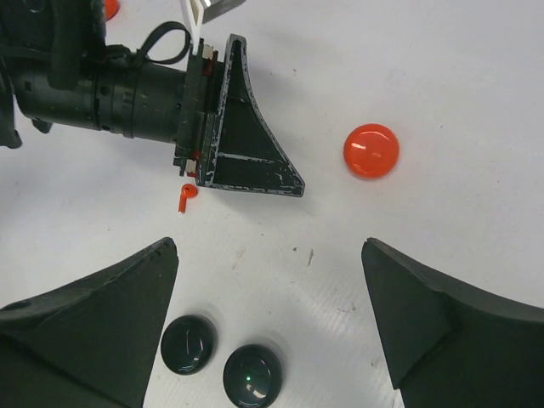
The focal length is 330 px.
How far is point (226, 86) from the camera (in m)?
0.213
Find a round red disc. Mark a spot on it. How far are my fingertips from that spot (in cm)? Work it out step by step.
Where the fingertips would meet: pixel (270, 245), depth ≈ 14.9 cm
Round red disc: pixel (371, 146), depth ≈ 30.4 cm
Ahead = object depth - fingertip depth = 30.4 - 14.9 = 15.5 cm
Right of the fingertips ≈ 9.1 cm
Down from the fingertips ≈ -7.2 cm
Straight-line distance = sqrt(ahead^2 + right^2 + down^2) = sqrt(15.5^2 + 9.1^2 + (-7.2)^2) = 19.4 cm
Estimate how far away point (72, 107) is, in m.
0.209
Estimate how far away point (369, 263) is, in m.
0.140
